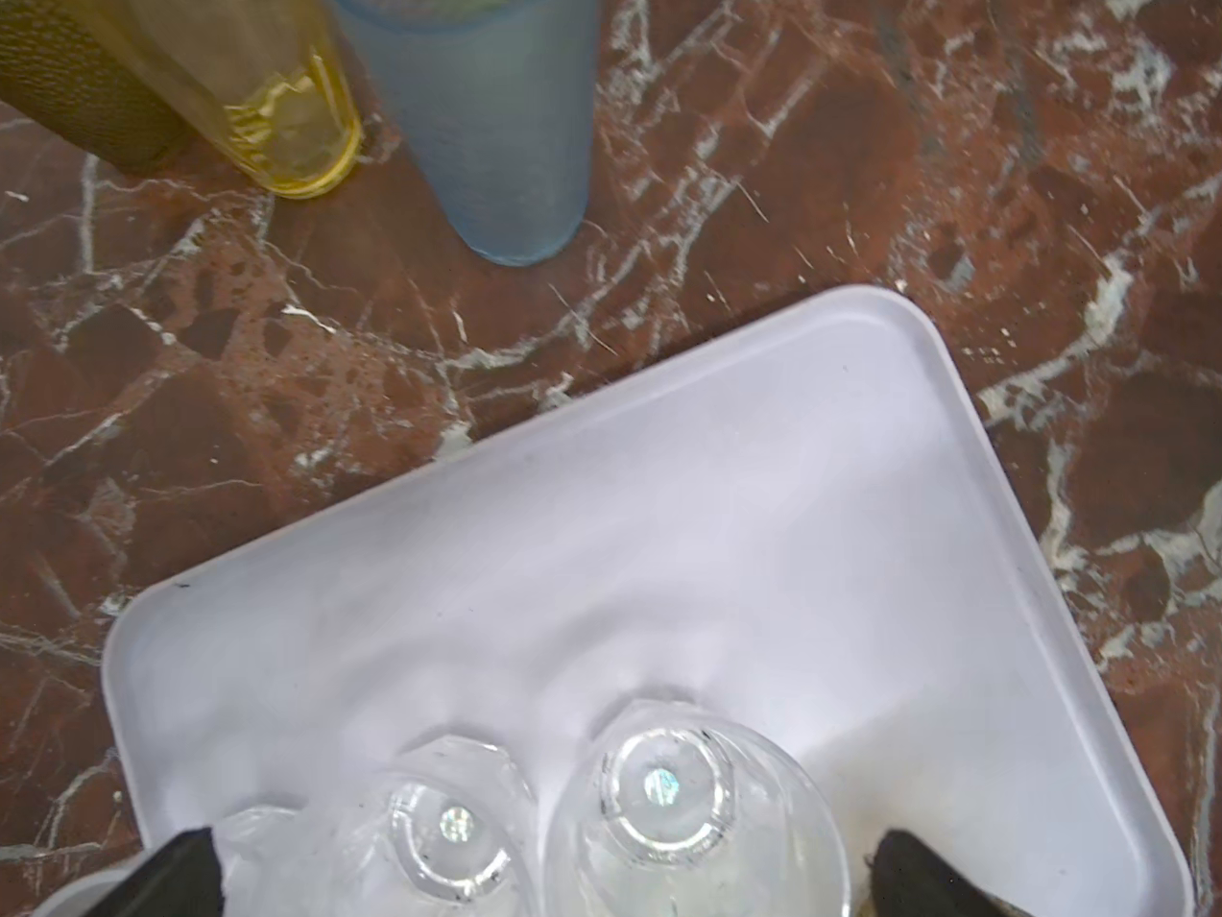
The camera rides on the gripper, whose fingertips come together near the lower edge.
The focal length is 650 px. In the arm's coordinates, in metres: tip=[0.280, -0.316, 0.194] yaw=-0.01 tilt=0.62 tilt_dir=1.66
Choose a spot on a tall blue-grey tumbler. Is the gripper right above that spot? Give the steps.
Tall blue-grey tumbler: pixel (468, 12)
Where the gripper would land: (576, 703)
Gap right in the picture ≈ -0.022 m
Gap up in the picture ≈ 0.176 m
Picture right, in the arm's axes = (cos(yaw), sin(yaw)) = (cos(-0.01), sin(-0.01)) = (1.000, -0.010)
Picture up, in the arm's axes = (-sin(yaw), cos(yaw)) = (0.010, 1.000)
Move = gap right × picture right + gap up × picture up = -0.022 × (1.000, -0.010) + 0.176 × (0.010, 1.000) = (-0.020, 0.176) m
Goal = tip + move = (0.280, -0.316) + (-0.020, 0.176) = (0.260, -0.140) m
Distance to move = √((-0.020)² + 0.176²) = 0.177 m
Lined up (within 0.02 m)? 0.177 ≥ 0.02, so no
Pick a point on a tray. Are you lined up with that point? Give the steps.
Tray: pixel (750, 533)
Where the gripper would land: (576, 703)
Gap right in the picture ≈ 0.075 m
Gap up in the picture ≈ 0.066 m
Picture right, in the arm's axes = (cos(yaw), sin(yaw)) = (cos(-0.01), sin(-0.01)) = (1.000, -0.010)
Picture up, in the arm's axes = (-sin(yaw), cos(yaw)) = (0.010, 1.000)
Move = gap right × picture right + gap up × picture up = 0.075 × (1.000, -0.010) + 0.066 × (0.010, 1.000) = (0.076, 0.065) m
Goal = tip + move = (0.280, -0.316) + (0.076, 0.065) = (0.356, -0.251) m
Distance to move = √(0.076² + 0.065²) = 0.100 m
Lined up (within 0.02 m)? 0.100 ≥ 0.02, so no
